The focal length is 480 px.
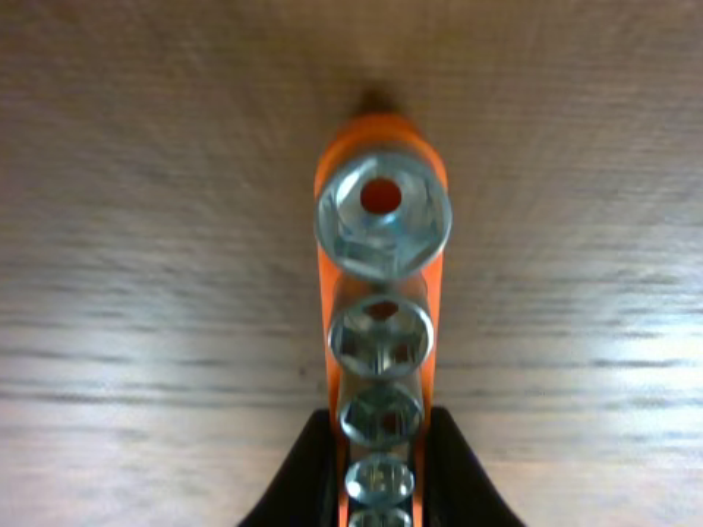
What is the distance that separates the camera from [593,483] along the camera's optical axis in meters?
0.110

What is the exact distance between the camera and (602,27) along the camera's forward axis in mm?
69

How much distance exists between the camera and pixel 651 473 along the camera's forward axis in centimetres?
10.8

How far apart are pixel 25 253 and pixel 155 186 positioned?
0.030 metres

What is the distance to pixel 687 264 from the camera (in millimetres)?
84

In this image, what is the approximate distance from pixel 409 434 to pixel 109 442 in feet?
0.250

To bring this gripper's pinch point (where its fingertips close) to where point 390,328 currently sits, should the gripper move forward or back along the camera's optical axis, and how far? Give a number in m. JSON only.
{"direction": "back", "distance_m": 0.025}

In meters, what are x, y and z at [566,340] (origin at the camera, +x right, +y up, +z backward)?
(0.043, -0.015, -0.093)

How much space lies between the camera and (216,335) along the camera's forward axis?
97mm

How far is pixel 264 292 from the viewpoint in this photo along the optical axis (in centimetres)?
9.2

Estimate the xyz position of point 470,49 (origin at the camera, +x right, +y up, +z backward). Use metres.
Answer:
(0.018, 0.033, -0.071)

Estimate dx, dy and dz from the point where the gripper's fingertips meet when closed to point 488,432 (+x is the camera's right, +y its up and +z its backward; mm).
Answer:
(25, -4, -10)

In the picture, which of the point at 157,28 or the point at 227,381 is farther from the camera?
the point at 227,381

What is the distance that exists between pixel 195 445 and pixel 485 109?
95 mm

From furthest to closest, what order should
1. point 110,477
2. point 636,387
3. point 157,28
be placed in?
point 110,477
point 636,387
point 157,28

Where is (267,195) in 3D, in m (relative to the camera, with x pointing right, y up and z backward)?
(-0.014, 0.012, -0.084)

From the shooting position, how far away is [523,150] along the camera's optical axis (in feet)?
0.254

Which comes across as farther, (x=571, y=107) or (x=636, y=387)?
(x=636, y=387)

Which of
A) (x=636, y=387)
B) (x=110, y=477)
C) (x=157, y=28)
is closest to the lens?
(x=157, y=28)

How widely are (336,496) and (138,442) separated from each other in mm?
58

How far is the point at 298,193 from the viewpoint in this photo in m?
0.083

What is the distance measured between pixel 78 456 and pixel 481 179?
0.360 feet

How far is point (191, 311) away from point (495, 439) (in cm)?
7.2

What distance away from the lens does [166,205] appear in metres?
0.086

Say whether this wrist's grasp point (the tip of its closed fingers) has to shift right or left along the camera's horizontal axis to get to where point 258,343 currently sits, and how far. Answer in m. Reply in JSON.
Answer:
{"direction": "left", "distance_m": 0.024}

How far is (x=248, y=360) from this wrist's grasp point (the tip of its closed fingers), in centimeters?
3.1
